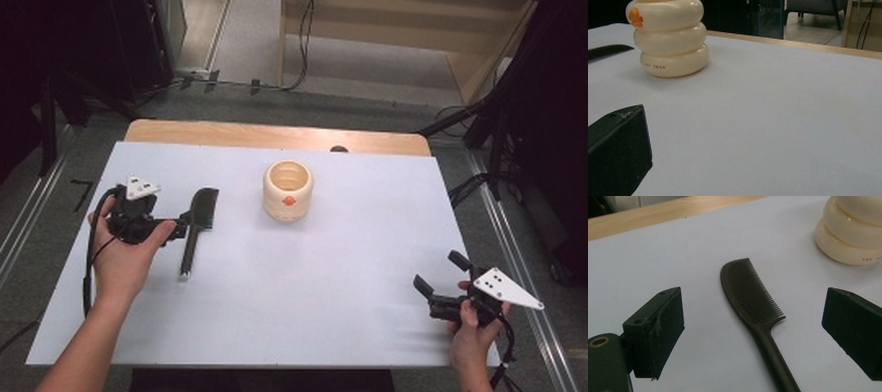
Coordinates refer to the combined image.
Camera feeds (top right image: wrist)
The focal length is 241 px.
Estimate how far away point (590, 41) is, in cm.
53.4
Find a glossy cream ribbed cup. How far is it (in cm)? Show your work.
Location: (668, 37)
Endpoints: (633, 40), (705, 31)
Apparent size = sqrt((705 - 633)**2 + (40 - 31)**2) = 73 px
Actual size ~ 9.9 cm
Depth = focal length * actual size / apparent size = 241 * 9.9 / 73 = 32.7 cm
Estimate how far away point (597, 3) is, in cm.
120.2
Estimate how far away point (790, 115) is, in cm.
25.3
